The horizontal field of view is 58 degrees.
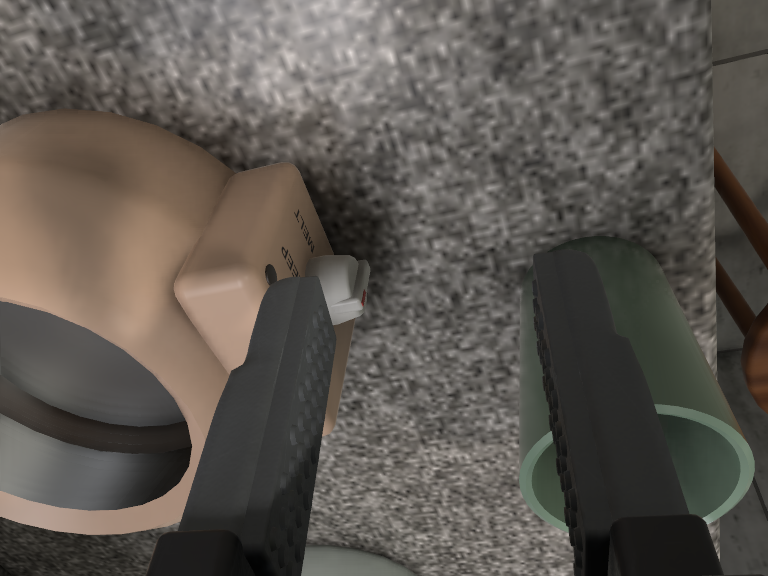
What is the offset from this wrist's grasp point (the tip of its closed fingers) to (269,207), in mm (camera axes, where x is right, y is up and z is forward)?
(-47, 29, 105)

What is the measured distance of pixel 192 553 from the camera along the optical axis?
0.083 meters

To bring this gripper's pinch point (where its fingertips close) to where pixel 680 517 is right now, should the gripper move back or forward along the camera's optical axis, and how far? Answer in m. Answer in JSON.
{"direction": "back", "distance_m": 0.053}

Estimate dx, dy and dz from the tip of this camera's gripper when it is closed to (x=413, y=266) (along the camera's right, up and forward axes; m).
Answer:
(0.004, 0.011, 0.165)

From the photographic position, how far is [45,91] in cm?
26.0

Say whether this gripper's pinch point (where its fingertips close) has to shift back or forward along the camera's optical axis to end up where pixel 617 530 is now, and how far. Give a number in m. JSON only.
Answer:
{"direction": "back", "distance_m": 0.052}

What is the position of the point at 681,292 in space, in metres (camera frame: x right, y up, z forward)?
(0.125, -0.002, 0.291)

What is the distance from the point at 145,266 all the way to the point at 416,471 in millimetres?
219

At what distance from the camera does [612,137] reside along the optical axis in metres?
0.251

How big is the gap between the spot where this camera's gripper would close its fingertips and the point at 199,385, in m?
0.121

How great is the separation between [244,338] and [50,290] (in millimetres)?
59

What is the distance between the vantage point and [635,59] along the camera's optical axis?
0.233 metres

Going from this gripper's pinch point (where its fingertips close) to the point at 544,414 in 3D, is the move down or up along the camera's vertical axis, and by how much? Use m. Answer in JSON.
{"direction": "down", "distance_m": 0.038}

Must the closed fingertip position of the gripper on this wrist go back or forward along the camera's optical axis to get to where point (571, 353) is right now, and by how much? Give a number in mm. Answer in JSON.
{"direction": "back", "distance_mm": 28}

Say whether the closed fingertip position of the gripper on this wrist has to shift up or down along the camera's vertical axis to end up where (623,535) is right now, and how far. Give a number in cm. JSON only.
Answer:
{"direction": "down", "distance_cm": 2.6}

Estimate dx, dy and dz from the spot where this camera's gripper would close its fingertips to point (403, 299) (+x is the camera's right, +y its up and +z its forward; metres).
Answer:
(0.000, -0.003, 0.177)

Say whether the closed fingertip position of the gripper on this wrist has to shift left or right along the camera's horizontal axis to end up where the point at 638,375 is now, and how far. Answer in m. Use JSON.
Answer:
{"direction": "right", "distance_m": 0.027}

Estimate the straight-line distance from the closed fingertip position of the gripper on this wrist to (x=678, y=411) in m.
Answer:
0.109

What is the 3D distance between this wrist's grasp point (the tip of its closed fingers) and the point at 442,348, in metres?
0.196

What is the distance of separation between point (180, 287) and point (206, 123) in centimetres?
7.9
